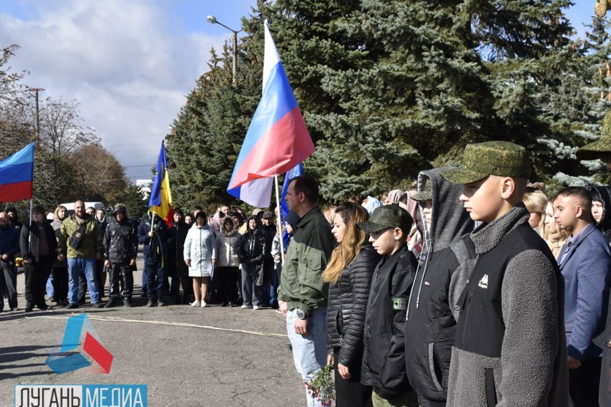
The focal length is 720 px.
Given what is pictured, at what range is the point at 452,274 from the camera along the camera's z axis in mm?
3480

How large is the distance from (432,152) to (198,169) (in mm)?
14973

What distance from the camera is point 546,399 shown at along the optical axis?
101 inches

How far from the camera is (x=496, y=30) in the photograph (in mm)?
17408

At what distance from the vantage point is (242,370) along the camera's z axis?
8.72 meters

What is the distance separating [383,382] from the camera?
14.7 ft

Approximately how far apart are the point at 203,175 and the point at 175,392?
23.0 m

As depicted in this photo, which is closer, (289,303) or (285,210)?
(289,303)

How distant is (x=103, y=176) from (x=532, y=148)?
69349mm

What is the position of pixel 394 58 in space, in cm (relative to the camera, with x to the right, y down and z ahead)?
(244, -398, 1972)

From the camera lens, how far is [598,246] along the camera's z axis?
4.68m

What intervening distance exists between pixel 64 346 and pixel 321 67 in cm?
1288

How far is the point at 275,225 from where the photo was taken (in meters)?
15.4

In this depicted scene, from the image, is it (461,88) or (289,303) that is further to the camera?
(461,88)

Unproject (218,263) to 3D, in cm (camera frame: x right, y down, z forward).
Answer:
(-184, 128, 1540)

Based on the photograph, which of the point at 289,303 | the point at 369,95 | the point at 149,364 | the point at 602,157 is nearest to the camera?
the point at 602,157

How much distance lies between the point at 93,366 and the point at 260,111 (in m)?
3.80

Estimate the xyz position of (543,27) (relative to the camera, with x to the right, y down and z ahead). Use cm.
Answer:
(564, -418, 1696)

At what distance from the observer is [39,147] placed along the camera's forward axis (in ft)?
150

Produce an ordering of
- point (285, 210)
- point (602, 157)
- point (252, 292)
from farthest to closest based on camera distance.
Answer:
point (252, 292), point (285, 210), point (602, 157)

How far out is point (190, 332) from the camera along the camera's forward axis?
1153 centimetres

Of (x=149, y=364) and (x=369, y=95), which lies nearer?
(x=149, y=364)

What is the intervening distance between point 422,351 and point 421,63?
46.0ft
